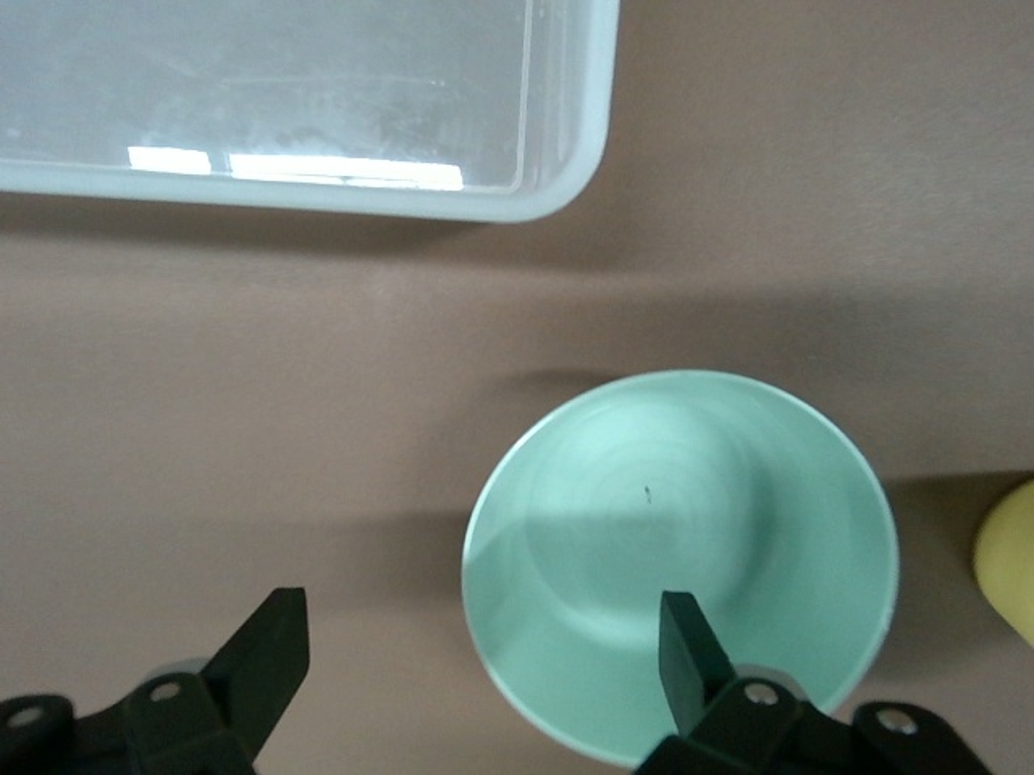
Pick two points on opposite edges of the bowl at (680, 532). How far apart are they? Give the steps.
Physical size ≈ 12.2 cm
Edge pixels: (466, 617), (887, 501)
Size in pixels = √((887 − 466)² + (617 − 501)²) = 437 px
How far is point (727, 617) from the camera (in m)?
0.217
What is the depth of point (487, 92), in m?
0.193
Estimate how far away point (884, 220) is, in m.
0.198
